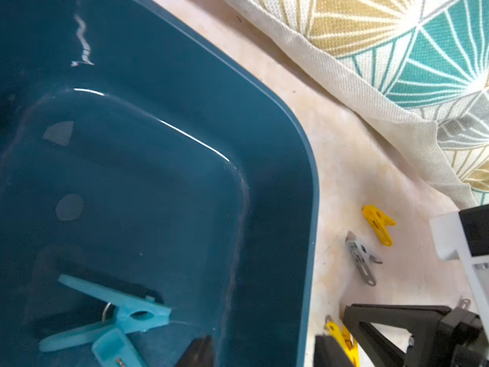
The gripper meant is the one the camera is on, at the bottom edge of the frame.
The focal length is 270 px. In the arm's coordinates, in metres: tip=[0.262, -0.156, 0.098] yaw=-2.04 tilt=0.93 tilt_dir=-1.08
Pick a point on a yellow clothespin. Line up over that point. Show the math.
Yellow clothespin: at (380, 220)
Going straight down, the gripper lands at: (177, 319)
Gap right in the image: about 0.224 m
Gap up in the image: about 0.079 m
Image right, in the arm's axes = (cos(yaw), sin(yaw)) = (cos(-2.04), sin(-2.04)) = (-0.452, -0.892)
Image up, in the arm's axes = (-sin(yaw), cos(yaw)) = (0.892, -0.452)
Move = gap right * image right + gap up * image up = 0.224 * (-0.452, -0.892) + 0.079 * (0.892, -0.452) = (-0.031, -0.236) m
New position = tip + move = (0.262, -0.156) + (-0.031, -0.236) = (0.231, -0.392) m
Distance to move = sqrt((-0.031)^2 + (-0.236)^2) = 0.238 m
Lined up before moving (within 0.02 m)? 0.238 >= 0.02, so no
